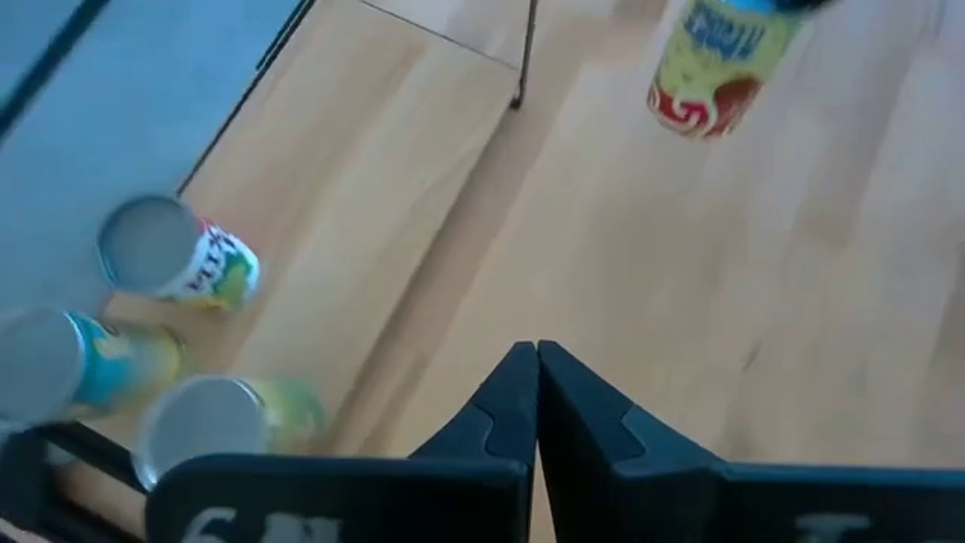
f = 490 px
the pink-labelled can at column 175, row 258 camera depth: 29.4 centimetres
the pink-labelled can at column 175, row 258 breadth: 5.8 centimetres
